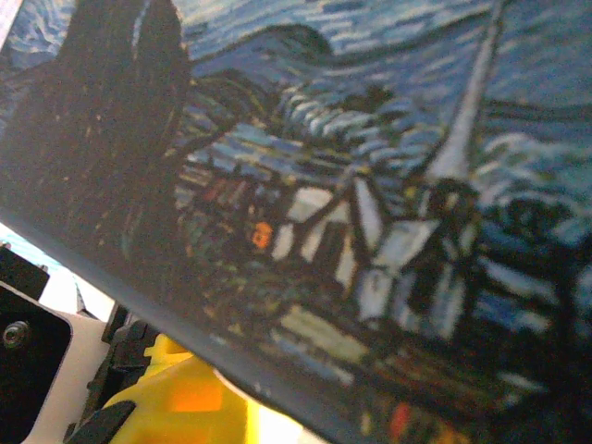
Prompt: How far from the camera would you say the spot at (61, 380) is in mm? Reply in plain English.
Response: Its depth is about 136 mm.

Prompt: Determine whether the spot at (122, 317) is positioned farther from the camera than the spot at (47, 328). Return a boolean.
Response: True

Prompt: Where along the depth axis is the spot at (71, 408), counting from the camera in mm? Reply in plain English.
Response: Depth: 140 mm.

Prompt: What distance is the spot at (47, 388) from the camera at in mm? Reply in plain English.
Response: I'd estimate 119 mm.

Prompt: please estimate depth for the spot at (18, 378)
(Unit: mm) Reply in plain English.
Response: About 113 mm.

